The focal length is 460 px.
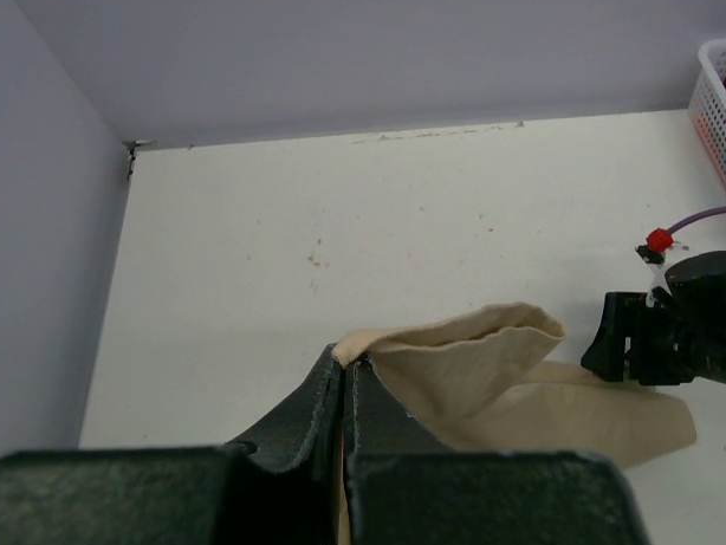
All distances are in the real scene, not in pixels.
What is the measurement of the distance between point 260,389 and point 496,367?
464 millimetres

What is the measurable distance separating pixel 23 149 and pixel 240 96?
302 millimetres

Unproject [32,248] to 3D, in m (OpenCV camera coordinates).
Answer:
(-0.415, -0.030, 0.584)

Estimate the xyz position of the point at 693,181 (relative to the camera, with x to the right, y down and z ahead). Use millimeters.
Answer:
(517, -142, 699)

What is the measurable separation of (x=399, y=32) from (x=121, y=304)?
553 millimetres

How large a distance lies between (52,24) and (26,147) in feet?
0.563

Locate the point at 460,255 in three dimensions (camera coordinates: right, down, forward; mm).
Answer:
(142, -24, 668)

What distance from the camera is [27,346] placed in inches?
22.26

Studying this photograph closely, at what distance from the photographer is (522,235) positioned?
2.217 feet

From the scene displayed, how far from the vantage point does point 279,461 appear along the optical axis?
6.6 cm

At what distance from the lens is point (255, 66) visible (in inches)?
26.86

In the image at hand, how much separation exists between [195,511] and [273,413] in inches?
2.47

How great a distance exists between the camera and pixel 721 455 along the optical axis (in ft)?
1.746

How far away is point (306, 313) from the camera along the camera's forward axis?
64.3cm

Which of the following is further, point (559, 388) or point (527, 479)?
point (559, 388)

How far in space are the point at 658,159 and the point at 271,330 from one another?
66.0 centimetres

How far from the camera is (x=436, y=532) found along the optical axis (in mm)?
30

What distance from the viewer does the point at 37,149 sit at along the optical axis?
606mm

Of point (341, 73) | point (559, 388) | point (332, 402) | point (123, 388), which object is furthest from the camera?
point (341, 73)

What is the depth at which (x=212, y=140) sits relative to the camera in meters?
0.803

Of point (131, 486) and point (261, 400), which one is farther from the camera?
point (261, 400)

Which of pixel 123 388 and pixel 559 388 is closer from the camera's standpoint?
pixel 559 388

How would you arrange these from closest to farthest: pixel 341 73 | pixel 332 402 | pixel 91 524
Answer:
pixel 91 524
pixel 332 402
pixel 341 73
